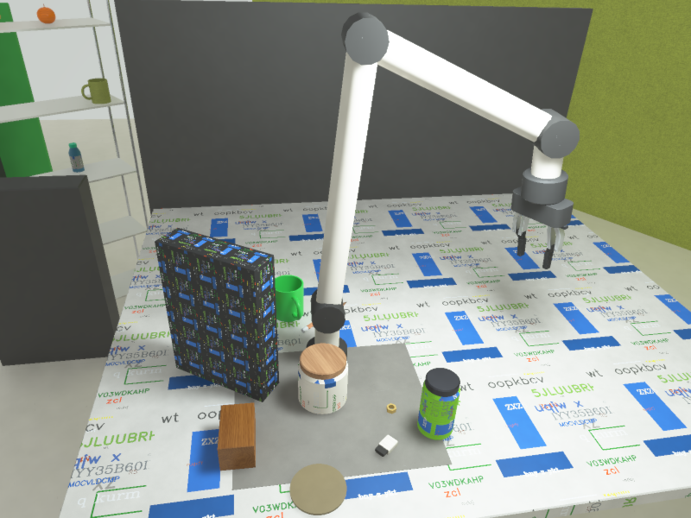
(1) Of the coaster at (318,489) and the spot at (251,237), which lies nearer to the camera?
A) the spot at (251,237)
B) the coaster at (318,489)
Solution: B) the coaster at (318,489)
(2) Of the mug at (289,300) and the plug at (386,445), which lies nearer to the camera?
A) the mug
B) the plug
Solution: B) the plug
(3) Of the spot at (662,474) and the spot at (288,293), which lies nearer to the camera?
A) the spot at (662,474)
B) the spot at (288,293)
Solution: A) the spot at (662,474)
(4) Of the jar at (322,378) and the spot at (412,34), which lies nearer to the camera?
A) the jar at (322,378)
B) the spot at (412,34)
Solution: A) the jar at (322,378)
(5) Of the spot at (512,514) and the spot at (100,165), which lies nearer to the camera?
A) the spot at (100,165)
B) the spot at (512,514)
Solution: B) the spot at (512,514)
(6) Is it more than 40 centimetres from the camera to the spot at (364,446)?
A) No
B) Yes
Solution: B) Yes
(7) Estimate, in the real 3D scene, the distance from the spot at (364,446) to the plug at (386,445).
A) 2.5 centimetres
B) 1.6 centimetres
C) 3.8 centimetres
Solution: C) 3.8 centimetres
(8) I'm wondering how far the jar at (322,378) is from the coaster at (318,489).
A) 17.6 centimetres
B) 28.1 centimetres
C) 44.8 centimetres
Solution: A) 17.6 centimetres
